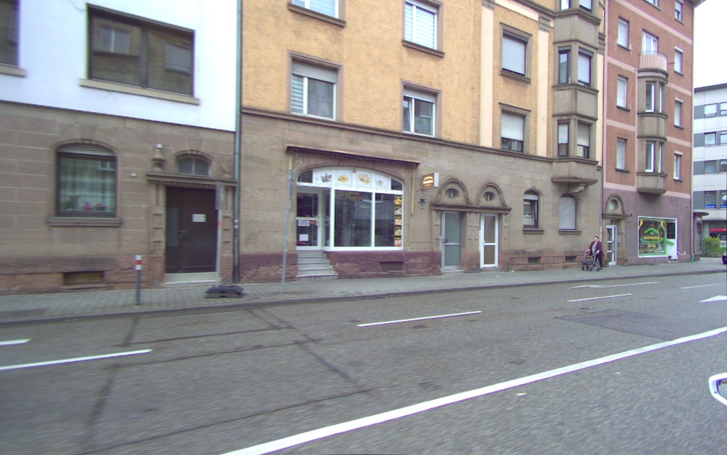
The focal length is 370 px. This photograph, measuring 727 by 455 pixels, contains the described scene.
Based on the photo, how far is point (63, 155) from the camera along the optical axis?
30.3ft

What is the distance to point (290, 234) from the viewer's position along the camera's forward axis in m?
11.4

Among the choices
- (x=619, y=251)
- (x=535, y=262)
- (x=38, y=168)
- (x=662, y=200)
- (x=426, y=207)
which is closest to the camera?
(x=38, y=168)

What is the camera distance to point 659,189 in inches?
852

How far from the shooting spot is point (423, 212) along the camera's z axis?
13886mm

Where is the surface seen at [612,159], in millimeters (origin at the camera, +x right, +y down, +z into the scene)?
(13260, -3681, 20075)

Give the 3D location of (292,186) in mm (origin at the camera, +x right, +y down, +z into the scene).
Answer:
(-2271, -1298, 11471)

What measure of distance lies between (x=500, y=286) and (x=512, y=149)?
703cm

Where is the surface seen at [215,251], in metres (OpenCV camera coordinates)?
(-4.33, 0.59, 10.72)

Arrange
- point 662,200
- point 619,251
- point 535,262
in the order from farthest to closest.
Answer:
point 662,200 → point 619,251 → point 535,262

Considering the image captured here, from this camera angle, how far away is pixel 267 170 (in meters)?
11.1

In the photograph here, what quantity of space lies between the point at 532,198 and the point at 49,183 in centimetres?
1759

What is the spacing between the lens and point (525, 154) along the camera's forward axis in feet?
54.5

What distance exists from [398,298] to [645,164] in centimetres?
2091

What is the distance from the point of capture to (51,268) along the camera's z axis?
855 centimetres

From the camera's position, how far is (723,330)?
19.7ft

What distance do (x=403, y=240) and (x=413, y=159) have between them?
2.83 m

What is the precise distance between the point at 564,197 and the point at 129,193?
715 inches

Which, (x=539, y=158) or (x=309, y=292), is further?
(x=539, y=158)

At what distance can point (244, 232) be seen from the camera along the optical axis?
1075 cm

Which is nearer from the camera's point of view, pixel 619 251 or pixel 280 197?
pixel 280 197

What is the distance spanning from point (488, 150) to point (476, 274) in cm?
517

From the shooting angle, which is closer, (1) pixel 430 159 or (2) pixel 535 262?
(1) pixel 430 159
